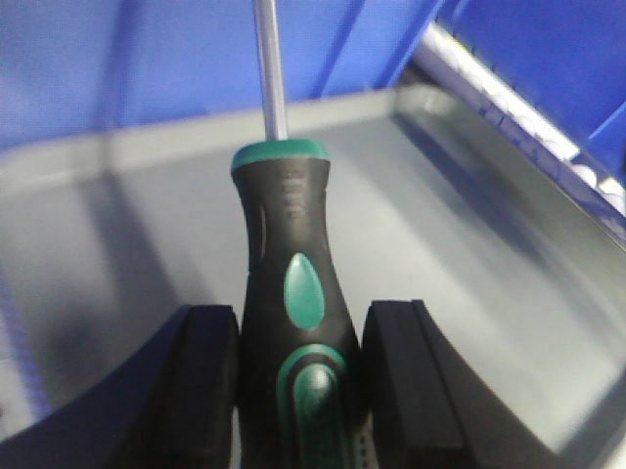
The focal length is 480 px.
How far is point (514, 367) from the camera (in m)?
0.242
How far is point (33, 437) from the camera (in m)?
0.063
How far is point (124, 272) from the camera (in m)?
0.202
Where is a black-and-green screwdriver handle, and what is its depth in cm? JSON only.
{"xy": [300, 409], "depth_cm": 9.3}
